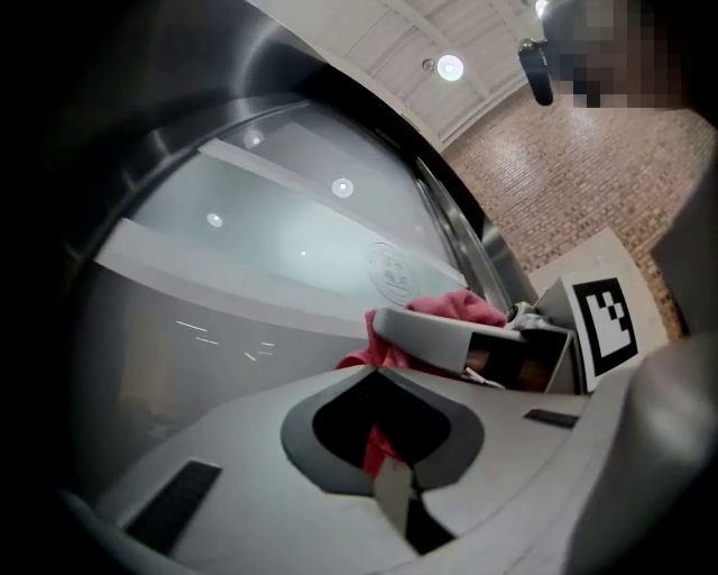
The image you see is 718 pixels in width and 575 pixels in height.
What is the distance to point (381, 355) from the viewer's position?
0.128m

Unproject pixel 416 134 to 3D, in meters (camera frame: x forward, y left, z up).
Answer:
(0.896, -0.338, 1.018)

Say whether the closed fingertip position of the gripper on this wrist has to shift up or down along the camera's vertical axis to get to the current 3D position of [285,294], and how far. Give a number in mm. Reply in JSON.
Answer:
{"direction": "up", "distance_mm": 43}

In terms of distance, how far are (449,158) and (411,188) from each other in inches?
129.35

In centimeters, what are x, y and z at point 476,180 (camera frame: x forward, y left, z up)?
(217.8, -175.3, 167.0)

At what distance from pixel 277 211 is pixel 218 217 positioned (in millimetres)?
72

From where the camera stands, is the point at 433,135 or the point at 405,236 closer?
the point at 405,236

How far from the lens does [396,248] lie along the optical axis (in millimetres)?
332

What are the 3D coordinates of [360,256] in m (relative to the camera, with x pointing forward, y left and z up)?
(0.252, 0.009, 0.042)

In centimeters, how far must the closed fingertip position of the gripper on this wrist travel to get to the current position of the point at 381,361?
1.8

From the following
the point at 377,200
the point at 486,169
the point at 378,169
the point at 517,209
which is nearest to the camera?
the point at 377,200

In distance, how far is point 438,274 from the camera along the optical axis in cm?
40.8

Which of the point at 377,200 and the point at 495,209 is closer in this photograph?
the point at 377,200

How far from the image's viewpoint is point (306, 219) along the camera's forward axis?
0.707 feet

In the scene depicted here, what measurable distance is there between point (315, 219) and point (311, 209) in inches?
0.79

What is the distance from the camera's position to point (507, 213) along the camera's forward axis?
1705 millimetres

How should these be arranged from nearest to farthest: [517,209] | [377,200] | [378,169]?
[377,200]
[378,169]
[517,209]

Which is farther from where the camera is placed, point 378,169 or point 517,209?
point 517,209

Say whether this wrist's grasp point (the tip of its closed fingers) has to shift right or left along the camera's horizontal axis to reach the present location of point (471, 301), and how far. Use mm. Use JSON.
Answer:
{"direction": "right", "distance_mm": 77}

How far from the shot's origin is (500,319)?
0.109 meters

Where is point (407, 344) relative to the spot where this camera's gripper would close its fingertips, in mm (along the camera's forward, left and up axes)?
(1, -20, 12)

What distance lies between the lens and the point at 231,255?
0.135 meters

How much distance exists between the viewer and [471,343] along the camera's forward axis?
9.1cm

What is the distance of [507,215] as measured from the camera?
5.584 ft

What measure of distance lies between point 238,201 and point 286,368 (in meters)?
0.191

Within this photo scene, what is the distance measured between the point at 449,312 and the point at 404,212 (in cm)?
41.5

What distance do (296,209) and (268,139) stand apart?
0.197 meters
